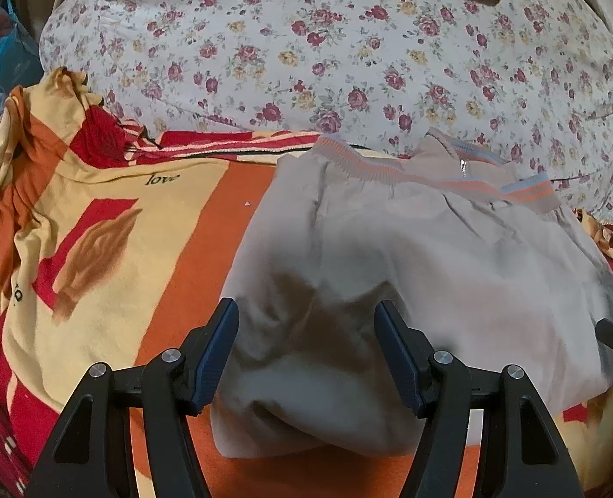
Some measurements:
Q1. Which one is closer to the lens, the spot at (317,71) or the spot at (266,421), in this image?
A1. the spot at (266,421)

Q2. Estimate the distance from the camera to the spot at (204,244). In inches, please. Roughly is fine.
A2. 8 inches

Q3. I'd like the distance from the camera to the spot at (483,179). In inches, please. Roughly is fine.
A3. 10 inches

Q4. is the spot at (325,266) more distant from the lens than the spot at (220,340)
A4. yes

Q5. From the viewpoint of this shot, is the spot at (333,387) under 3 inches away?
A5. no

Q6. How far is the spot at (325,266) located from the spot at (204,244)? In inches, please. Roughly is fine.
A6. 5 inches

Q7. Work out how far the spot at (483,179) is from the spot at (220,340). In inches, please. Roughly is fine.
A7. 12 inches

